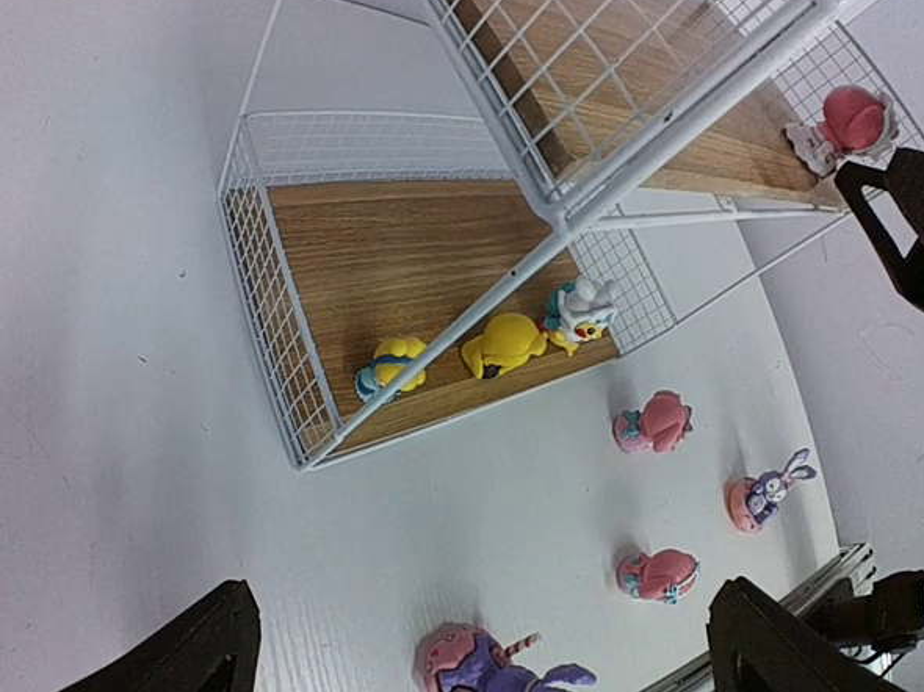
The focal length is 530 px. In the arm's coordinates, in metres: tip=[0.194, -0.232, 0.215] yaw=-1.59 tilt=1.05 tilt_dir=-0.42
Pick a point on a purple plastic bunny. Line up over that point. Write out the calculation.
Purple plastic bunny: pixel (501, 686)
Where the gripper would land: (262, 594)
Offset right in the image ~ 0.124 m
Offset up in the image ~ -0.046 m
Image right, in the arm's axes = (cos(yaw), sin(yaw)) = (cos(-1.59), sin(-1.59)) = (-0.019, -1.000)
Image up, in the arm's axes = (-sin(yaw), cos(yaw)) = (1.000, -0.019)
Move = offset right * image right + offset up * image up = 0.124 * (-0.019, -1.000) + (-0.046) * (1.000, -0.019) = (-0.048, -0.123) m
New position = tip + move = (0.194, -0.232) + (-0.048, -0.123) = (0.146, -0.355) m
Length of the move = sqrt((-0.048)**2 + (-0.123)**2) = 0.132 m
Lined up already (within 0.02 m)? 0.132 >= 0.02, so no
